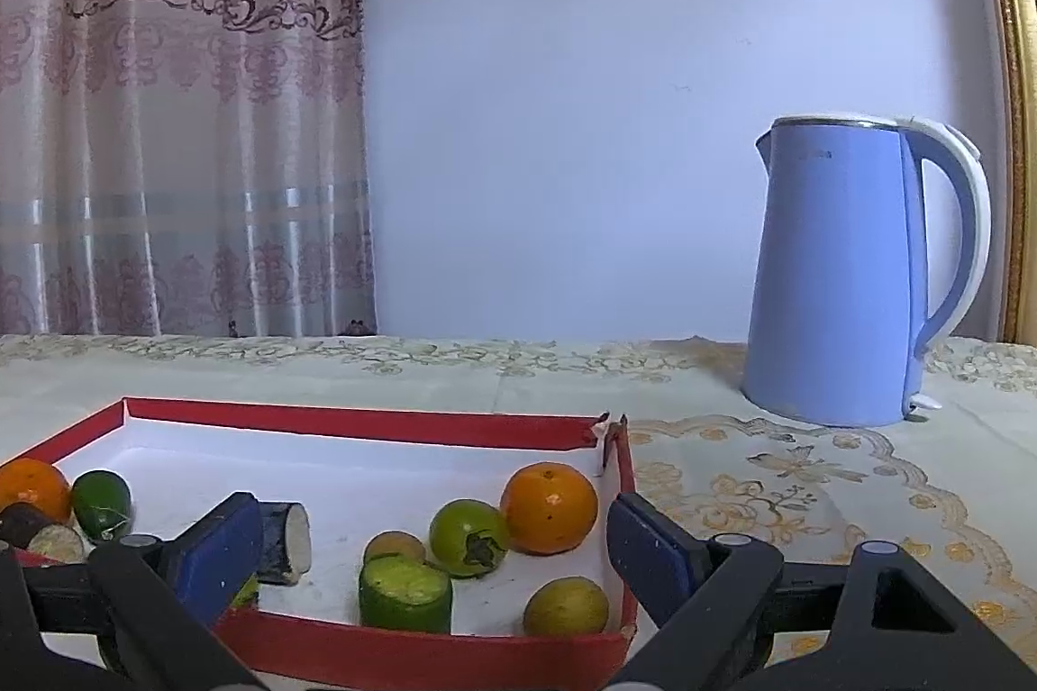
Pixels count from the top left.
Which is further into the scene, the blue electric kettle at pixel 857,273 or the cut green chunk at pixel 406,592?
The blue electric kettle is the more distant one.
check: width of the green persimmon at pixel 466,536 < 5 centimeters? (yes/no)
Yes.
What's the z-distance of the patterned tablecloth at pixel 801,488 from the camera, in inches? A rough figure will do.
That's 14 inches.
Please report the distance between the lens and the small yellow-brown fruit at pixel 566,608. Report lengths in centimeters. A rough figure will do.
Close to 22 centimeters.
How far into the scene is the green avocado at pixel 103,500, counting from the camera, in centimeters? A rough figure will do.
That's 30 centimeters.
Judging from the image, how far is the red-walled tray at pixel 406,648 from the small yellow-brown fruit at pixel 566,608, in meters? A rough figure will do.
Estimated: 0.06 meters.
